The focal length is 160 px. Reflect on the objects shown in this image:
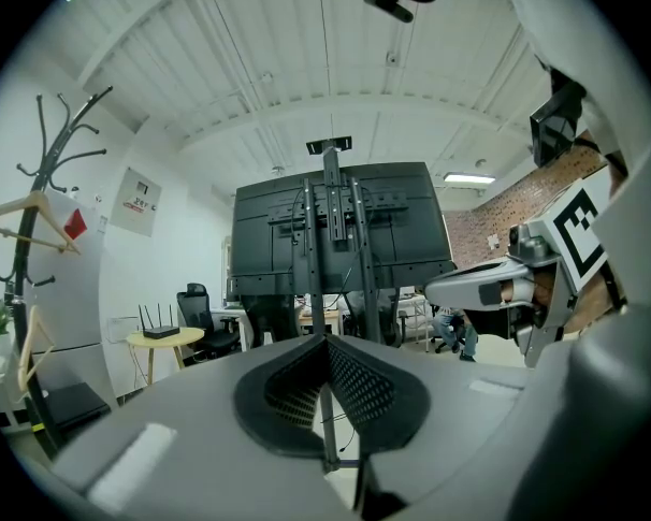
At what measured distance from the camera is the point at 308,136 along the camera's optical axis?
1782 millimetres

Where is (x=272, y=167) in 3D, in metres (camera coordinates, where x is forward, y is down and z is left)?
(2.266, -1.481, 0.837)

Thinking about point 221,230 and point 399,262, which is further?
point 221,230

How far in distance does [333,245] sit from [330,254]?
0.04 meters

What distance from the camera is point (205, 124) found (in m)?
1.26

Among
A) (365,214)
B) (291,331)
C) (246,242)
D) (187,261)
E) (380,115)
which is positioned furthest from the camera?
(187,261)

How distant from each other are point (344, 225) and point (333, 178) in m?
0.24

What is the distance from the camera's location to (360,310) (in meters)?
1.48

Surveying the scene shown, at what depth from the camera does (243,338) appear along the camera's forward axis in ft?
4.61

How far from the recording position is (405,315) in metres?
1.72

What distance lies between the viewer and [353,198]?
0.65 meters

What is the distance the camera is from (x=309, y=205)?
2.177 feet

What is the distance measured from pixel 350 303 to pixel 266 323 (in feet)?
2.54

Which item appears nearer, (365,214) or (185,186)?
(365,214)

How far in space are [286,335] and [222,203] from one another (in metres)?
2.78

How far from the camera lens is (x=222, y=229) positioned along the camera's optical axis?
2.68 meters

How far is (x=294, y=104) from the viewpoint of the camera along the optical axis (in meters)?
1.26

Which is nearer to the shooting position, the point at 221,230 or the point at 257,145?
the point at 257,145

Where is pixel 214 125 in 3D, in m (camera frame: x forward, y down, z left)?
(1.314, -1.591, 1.302)

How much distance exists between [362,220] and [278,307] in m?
0.99

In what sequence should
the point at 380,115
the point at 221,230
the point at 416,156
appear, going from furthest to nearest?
the point at 221,230, the point at 416,156, the point at 380,115

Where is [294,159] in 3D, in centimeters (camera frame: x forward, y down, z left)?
(216.9, -152.4, 45.6)

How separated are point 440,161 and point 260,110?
2906 millimetres
